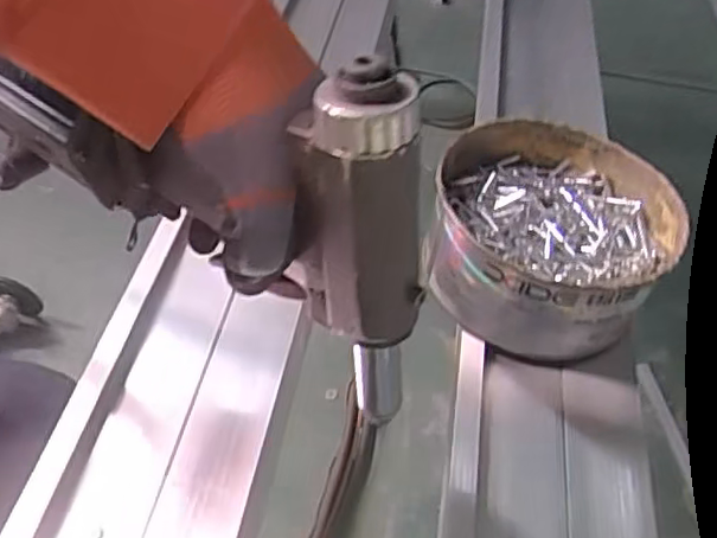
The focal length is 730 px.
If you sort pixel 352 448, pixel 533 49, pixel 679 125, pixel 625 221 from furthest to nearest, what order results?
pixel 679 125
pixel 352 448
pixel 533 49
pixel 625 221

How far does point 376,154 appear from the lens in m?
0.247

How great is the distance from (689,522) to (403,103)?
996 millimetres

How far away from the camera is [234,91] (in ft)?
0.854

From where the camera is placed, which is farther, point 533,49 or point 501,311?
point 533,49

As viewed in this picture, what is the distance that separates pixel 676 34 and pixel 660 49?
5.5 centimetres

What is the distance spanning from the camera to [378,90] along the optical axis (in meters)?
0.240

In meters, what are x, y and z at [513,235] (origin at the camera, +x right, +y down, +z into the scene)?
(0.105, -0.023, 0.494)

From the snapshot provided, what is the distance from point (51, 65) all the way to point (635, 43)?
5.575 ft

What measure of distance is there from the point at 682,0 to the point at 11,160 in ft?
5.079

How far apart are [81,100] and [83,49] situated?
0.023 meters

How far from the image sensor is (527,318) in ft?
1.542

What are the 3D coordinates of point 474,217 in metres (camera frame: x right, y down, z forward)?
(0.080, -0.035, 0.499)

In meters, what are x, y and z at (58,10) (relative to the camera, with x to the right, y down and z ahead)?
(-0.102, -0.088, 0.248)

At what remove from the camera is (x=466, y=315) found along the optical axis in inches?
19.25

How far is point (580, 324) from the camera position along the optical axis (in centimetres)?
46.4

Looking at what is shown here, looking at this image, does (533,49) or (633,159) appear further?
(533,49)

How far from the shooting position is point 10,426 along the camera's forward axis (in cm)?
45.8

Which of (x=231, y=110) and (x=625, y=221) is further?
(x=625, y=221)

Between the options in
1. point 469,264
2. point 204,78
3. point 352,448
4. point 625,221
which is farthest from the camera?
point 352,448

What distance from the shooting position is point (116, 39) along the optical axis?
25.7 cm

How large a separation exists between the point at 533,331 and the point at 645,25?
1.419 meters

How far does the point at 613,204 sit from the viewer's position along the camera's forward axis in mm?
537
